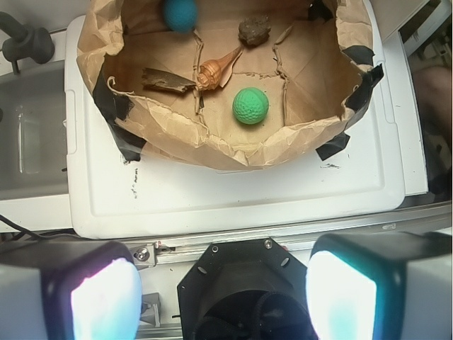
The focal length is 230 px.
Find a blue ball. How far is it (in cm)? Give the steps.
Position in the image: (179, 15)
Edges: (163, 16), (197, 16)
Apparent size = 197 − 163 = 34 px
Real size ≈ 3.8 cm
Depth = focal length × real size / apparent size = 230 × 3.8 / 34 = 25.7 cm
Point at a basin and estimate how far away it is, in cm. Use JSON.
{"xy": [28, 134], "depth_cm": 31.9}
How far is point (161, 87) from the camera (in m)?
0.274
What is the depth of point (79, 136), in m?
0.285
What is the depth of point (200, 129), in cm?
15.9
